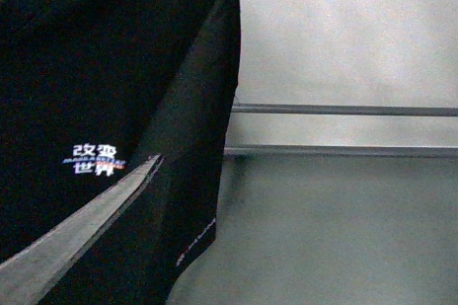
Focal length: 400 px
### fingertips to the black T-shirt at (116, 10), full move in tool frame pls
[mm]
Left 135 millimeters, then down 21 millimeters, then forward 200 millimeters.

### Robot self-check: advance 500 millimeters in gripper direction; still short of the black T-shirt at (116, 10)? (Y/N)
N.

